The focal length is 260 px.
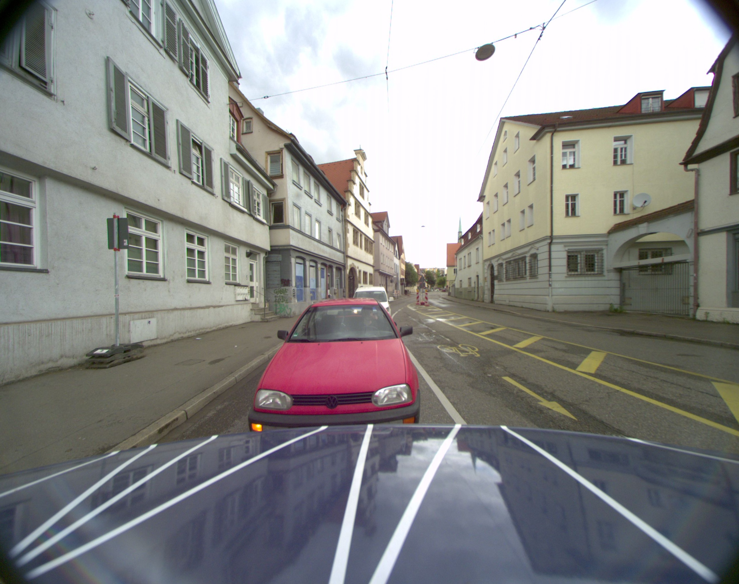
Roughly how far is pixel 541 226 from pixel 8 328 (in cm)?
2080

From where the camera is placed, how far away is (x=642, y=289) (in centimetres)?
1493

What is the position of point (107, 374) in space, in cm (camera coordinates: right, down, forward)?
(-496, 150, 487)

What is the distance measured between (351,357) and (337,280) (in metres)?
19.9

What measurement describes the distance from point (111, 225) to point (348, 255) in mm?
19671

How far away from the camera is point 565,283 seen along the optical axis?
15.4 meters

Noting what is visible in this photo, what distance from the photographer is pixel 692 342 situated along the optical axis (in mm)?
7484

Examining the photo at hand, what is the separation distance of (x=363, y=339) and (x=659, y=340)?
10.3 metres

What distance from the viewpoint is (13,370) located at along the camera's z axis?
411 centimetres

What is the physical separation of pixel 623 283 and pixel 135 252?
21877 mm

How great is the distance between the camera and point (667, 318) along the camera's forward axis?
1231 centimetres

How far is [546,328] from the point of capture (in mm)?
10761

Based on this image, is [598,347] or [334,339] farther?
[598,347]

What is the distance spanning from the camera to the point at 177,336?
7551 millimetres

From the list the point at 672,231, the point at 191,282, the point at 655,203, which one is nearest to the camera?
the point at 191,282

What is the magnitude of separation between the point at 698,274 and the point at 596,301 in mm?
4783

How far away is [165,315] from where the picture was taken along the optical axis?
7.21 metres

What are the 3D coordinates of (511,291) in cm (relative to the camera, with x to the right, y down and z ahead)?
(1126, -32, 2074)

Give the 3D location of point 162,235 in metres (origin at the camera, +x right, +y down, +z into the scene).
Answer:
(-5.82, -1.66, 7.26)

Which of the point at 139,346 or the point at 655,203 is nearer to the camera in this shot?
the point at 139,346

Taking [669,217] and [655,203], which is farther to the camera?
[655,203]

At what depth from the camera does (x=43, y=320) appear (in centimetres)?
457

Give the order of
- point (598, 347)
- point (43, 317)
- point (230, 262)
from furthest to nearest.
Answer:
point (230, 262) → point (598, 347) → point (43, 317)
